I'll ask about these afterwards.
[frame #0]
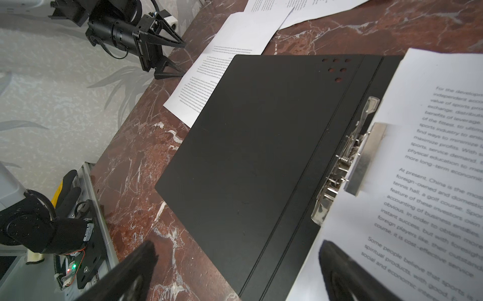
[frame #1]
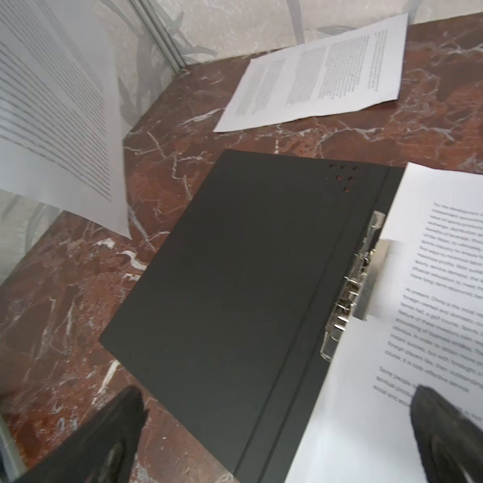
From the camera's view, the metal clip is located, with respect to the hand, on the right.
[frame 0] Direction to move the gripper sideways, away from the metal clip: left.
